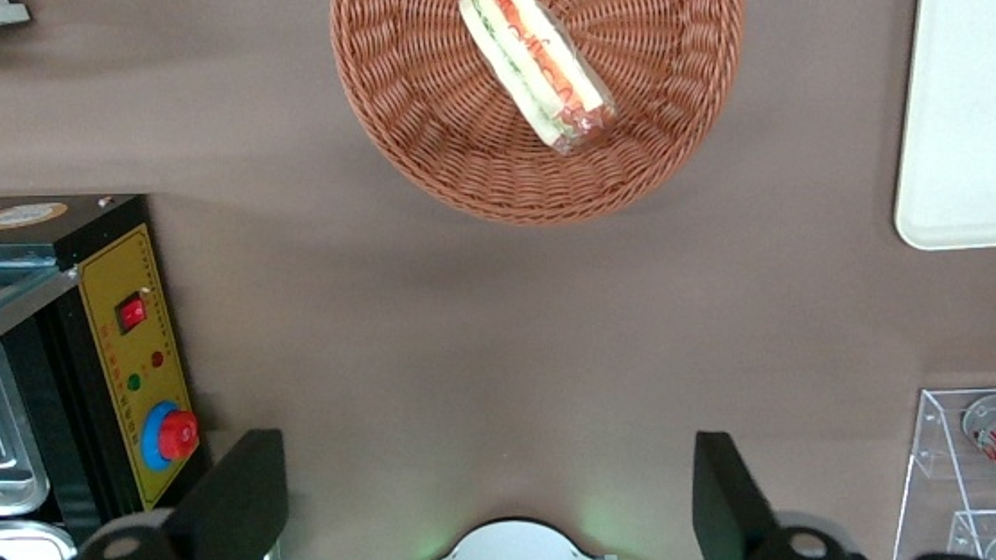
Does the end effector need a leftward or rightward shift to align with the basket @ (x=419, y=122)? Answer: Left.
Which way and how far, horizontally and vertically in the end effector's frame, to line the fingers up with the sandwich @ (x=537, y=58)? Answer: Right 0.8 cm; up 10.7 cm.
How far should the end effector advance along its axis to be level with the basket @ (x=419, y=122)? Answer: 40.3 cm.
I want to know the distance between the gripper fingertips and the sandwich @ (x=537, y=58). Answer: 33.5 cm.
